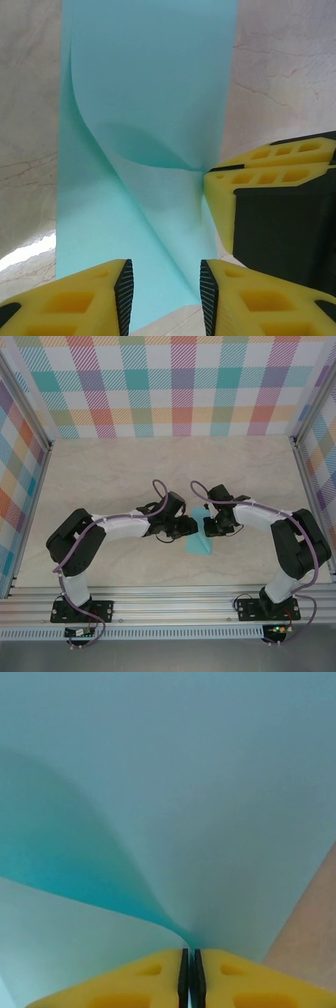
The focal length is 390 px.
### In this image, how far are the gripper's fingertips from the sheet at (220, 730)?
Approximately 5.5 centimeters

